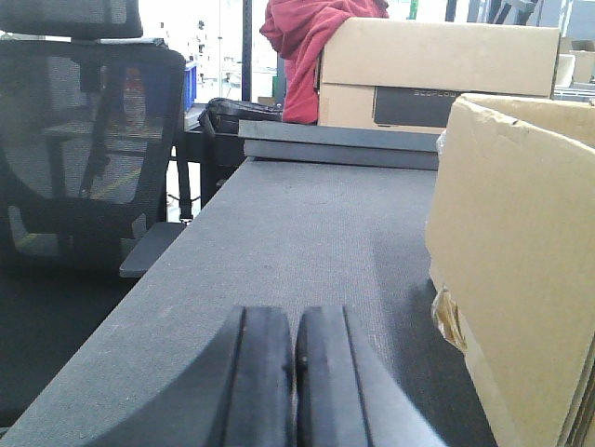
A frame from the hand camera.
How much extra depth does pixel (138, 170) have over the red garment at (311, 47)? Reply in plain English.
Subtracting the depth of the red garment at (311, 47) from that of pixel (138, 170) gives 187 mm.
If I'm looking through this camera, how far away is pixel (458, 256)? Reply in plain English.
The scene depth at pixel (458, 256) is 387 mm.
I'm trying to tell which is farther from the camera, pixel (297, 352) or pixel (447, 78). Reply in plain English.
In this photo, of pixel (297, 352) and pixel (447, 78), the more distant one is pixel (447, 78).
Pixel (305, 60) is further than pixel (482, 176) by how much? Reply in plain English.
From the camera, pixel (305, 60) is more distant than pixel (482, 176) by 690 mm.
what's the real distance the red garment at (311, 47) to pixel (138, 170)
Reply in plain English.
A straight line from the red garment at (311, 47) to pixel (138, 170) would be 550 mm long.
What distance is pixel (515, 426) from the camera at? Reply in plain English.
In this image, the depth of pixel (515, 426) is roughly 257 mm.
